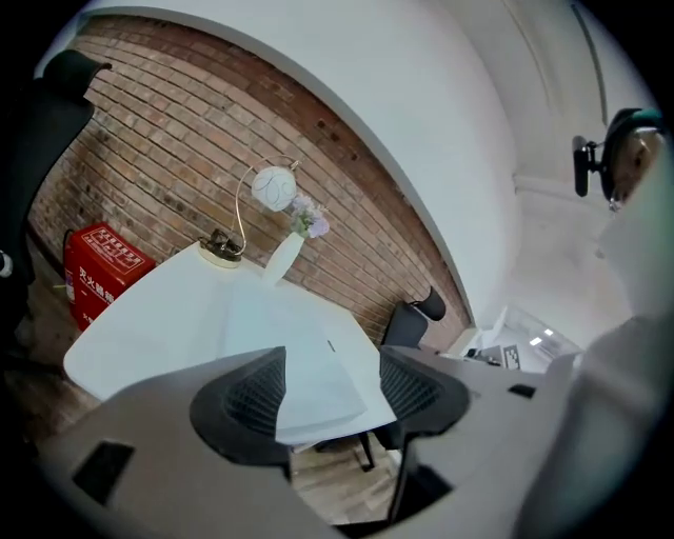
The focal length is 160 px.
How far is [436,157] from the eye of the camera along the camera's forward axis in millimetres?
616

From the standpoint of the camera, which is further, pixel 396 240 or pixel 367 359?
pixel 396 240

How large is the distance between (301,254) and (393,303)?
748 mm

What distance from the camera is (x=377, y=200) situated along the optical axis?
0.749m

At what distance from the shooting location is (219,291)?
0.351 m

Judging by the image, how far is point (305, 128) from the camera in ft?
1.686

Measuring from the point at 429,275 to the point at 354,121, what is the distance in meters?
1.108

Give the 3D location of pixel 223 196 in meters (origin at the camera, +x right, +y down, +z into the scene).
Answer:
(-0.433, -0.278, 0.502)

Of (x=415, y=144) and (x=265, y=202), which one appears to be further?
(x=415, y=144)

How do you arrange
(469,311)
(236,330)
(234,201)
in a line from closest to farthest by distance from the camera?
(236,330) < (234,201) < (469,311)

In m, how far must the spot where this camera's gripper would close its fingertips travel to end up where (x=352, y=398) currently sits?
0.242

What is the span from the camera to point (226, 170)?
47.2 centimetres

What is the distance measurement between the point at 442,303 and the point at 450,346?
76.59 inches

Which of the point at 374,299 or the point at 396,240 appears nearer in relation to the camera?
the point at 396,240

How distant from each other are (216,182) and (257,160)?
0.178 meters

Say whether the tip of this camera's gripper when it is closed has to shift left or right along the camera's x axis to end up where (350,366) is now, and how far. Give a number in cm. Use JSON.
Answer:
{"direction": "right", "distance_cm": 3.2}

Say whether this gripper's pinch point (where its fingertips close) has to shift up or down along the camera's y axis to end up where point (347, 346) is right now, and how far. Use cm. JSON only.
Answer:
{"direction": "down", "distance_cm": 23.5}

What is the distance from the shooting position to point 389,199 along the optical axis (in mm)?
769

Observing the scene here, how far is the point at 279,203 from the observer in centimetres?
43.3

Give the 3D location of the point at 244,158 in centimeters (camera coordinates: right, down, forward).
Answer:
(-35.0, -41.9, 48.1)

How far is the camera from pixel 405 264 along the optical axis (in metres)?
0.991

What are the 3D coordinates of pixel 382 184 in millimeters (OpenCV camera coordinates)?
(226, -422, 726)

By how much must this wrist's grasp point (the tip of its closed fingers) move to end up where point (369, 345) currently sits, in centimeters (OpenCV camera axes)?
(13.6, 29.8, 56.9)

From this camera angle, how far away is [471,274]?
1175 mm

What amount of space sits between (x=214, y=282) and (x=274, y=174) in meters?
0.337

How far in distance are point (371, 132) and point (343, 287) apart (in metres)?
0.735

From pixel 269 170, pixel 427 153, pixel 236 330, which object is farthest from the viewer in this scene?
pixel 427 153
